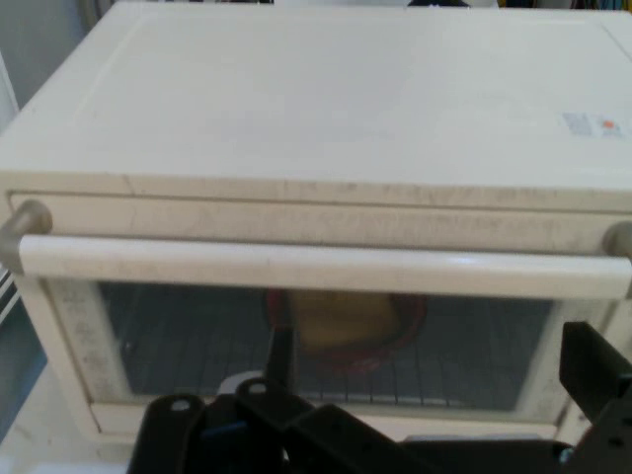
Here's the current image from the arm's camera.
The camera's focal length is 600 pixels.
Q: Estimate depth: the point at (496, 158).
[A] 55.2 cm
[B] 37.6 cm
[C] 81.0 cm
A: B
Q: Please determine how far apart the point at (255, 175) and the point at (496, 158) are.
[A] 9.6 cm
[B] 23.7 cm
[C] 15.1 cm
A: C
Q: Figure out whether the point at (80, 262) or the point at (537, 43) is nearer the camera.
[A] the point at (537, 43)
[B] the point at (80, 262)
A: B
Q: Find the distance between the point at (537, 147) and the point at (537, 43).
[A] 9.5 cm
[B] 17.2 cm
[C] 55.9 cm
[D] 31.0 cm
A: B
Q: If you measured straight from the point at (197, 231) to the point at (80, 262) with a ruler, what would you get?
[A] 4.1 cm
[B] 13.0 cm
[C] 2.3 cm
[D] 7.3 cm
A: D
Q: How far back from the lens is the point at (493, 241)?
[A] 280.7 cm
[B] 74.0 cm
[C] 38.0 cm
[D] 144.2 cm
A: C
Q: What depth would a depth sensor at the camera report for the point at (255, 175)?
[A] 36.6 cm
[B] 80.2 cm
A: A
Q: Would you say the point at (197, 231) sits under 20 cm away from the camera?
[A] No
[B] Yes
A: A
